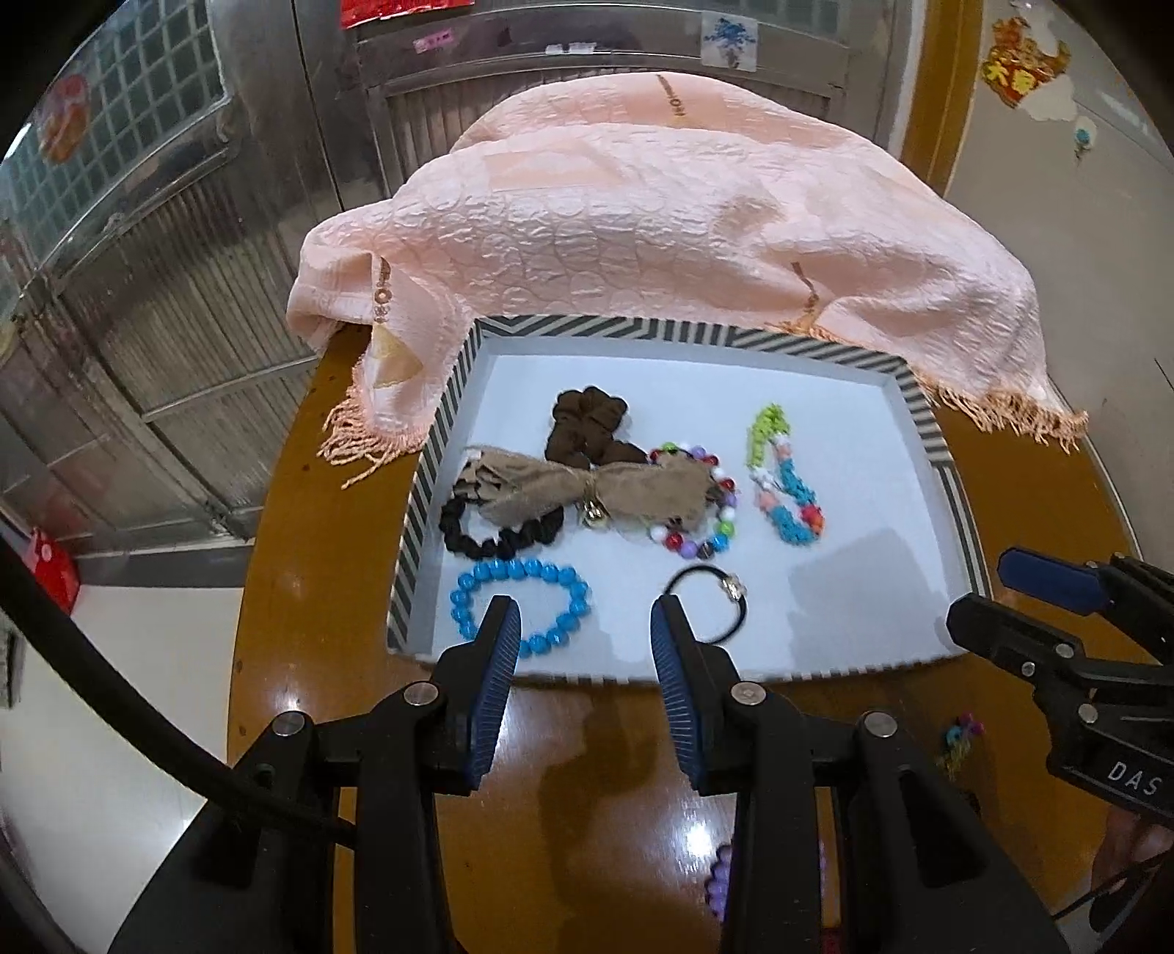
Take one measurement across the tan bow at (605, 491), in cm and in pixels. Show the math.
Real span ~ 13.2 cm
Edges: (456, 485), (706, 496)
Span in pixels = sqrt((706 - 456)**2 + (496 - 485)**2) = 250 px
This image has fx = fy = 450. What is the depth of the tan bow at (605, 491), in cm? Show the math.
Depth = focal length * real span / span in pixels = 450 * 13.2 / 250 = 23.8 cm
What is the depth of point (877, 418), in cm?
29.1
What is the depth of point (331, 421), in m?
0.303
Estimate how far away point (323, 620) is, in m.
0.223
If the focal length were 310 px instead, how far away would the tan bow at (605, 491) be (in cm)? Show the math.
Depth = focal length * real span / span in pixels = 310 * 13.2 / 250 = 16.4 cm
